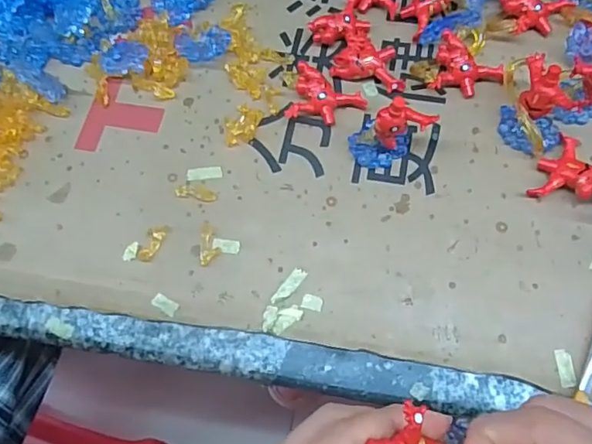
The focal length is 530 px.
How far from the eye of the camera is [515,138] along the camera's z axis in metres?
0.313

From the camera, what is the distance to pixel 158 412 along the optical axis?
1030 millimetres

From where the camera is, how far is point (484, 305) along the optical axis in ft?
0.931

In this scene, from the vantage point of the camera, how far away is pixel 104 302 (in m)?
0.308

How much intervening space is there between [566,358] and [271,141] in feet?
0.678

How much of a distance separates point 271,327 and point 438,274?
96mm

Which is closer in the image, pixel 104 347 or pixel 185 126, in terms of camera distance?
pixel 104 347

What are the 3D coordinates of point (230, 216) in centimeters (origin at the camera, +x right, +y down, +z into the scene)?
(-3.9, -0.4, 31.8)

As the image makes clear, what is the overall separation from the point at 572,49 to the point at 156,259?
285 millimetres

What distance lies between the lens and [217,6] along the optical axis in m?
0.377

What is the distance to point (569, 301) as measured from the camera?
0.281 metres

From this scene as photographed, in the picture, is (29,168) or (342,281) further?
(29,168)

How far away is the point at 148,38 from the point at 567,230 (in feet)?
0.958

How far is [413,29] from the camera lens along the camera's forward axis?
35.2 cm

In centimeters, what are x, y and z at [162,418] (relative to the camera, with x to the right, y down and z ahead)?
(-25.0, 37.2, 103.4)

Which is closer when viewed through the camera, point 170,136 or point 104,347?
point 104,347

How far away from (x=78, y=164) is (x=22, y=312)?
0.308 feet

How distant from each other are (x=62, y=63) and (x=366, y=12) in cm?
21.1

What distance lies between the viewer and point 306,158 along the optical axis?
0.326 meters

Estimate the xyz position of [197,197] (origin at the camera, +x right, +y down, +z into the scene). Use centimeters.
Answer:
(-5.9, -1.5, 32.4)

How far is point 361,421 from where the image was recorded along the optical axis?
20.9 centimetres

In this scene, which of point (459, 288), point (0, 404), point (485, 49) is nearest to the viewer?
point (459, 288)

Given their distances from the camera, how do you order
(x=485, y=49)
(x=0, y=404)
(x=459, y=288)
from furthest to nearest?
1. (x=0, y=404)
2. (x=485, y=49)
3. (x=459, y=288)
